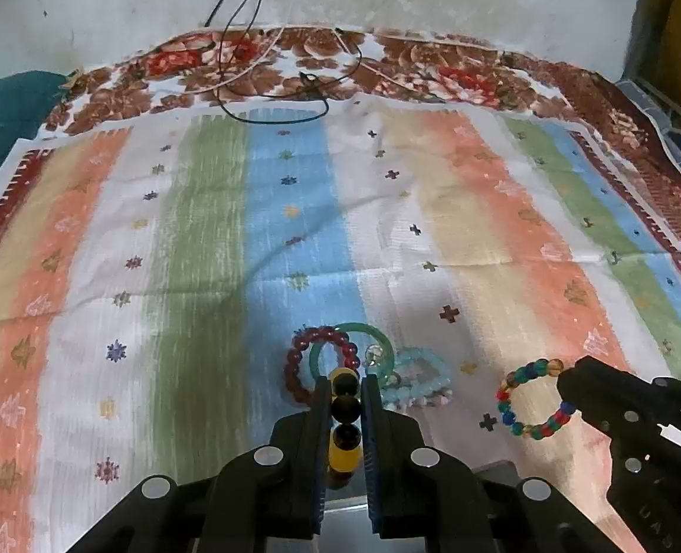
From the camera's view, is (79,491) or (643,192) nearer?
(79,491)

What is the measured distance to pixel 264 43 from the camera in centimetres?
71.6

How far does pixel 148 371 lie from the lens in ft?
0.929

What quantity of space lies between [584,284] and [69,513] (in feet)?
1.989

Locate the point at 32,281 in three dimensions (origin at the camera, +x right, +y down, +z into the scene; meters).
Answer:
(-0.380, -0.002, 0.328)

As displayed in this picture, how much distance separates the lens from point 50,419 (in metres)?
0.234

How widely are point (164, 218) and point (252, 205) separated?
0.364ft

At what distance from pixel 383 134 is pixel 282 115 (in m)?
0.177

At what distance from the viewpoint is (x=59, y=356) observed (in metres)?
0.275

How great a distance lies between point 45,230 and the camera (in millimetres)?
383

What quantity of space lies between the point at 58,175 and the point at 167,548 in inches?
25.57

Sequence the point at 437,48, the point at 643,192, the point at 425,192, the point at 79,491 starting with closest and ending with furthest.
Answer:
the point at 79,491 → the point at 425,192 → the point at 643,192 → the point at 437,48

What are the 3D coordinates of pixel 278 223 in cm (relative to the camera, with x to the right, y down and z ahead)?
(-7.1, -6.2, 41.1)

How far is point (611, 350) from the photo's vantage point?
0.336 metres

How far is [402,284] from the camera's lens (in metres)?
0.364

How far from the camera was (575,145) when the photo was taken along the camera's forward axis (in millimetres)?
656

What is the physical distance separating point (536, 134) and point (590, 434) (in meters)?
0.615

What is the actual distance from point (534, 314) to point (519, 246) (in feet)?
0.338

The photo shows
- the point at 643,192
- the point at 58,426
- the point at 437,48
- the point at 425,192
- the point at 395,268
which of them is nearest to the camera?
the point at 58,426

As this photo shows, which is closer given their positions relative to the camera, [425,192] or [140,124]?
[425,192]

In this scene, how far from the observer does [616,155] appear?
0.701 metres

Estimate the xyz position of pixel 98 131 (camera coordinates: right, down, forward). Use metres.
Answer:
(-0.459, -0.284, 0.539)

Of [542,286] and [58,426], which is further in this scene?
[542,286]
